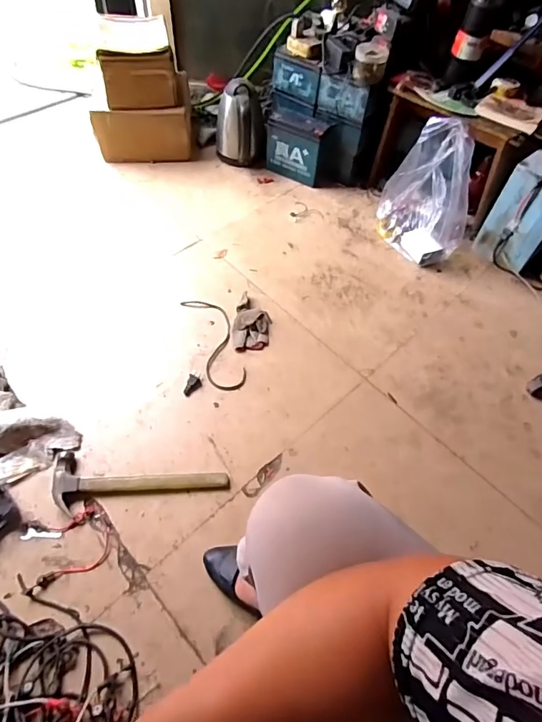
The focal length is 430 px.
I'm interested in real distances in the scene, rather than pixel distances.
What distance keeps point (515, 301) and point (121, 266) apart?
105.3 cm

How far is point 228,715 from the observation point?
0.267 meters

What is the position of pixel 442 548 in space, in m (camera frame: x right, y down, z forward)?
(0.327, 0.358, 0.828)

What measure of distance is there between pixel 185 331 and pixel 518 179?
89.6cm

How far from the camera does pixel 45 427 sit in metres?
0.858

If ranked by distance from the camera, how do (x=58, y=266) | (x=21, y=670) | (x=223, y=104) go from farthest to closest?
(x=223, y=104) → (x=58, y=266) → (x=21, y=670)

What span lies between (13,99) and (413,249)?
68.72 inches

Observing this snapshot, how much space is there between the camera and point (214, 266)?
117.3 centimetres

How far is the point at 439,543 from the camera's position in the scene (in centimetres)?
83.1

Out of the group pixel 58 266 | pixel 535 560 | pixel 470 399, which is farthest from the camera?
pixel 58 266

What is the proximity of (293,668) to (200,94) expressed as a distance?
1764 mm

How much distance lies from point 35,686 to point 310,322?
2.808 ft

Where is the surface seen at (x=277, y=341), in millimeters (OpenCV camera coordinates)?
(15, -47, 1039)

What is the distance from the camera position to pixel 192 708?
0.266 metres

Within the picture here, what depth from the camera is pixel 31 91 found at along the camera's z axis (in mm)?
1767

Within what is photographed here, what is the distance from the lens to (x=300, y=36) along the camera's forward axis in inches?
48.18

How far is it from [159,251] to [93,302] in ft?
0.761

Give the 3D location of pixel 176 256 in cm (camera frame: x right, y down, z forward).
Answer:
(-25.9, -28.7, 118.8)

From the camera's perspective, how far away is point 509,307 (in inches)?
45.25

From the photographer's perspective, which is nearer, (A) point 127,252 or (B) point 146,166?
(A) point 127,252

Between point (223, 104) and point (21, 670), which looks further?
point (223, 104)

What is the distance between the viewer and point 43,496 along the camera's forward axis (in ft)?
2.650

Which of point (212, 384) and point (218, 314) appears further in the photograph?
point (218, 314)
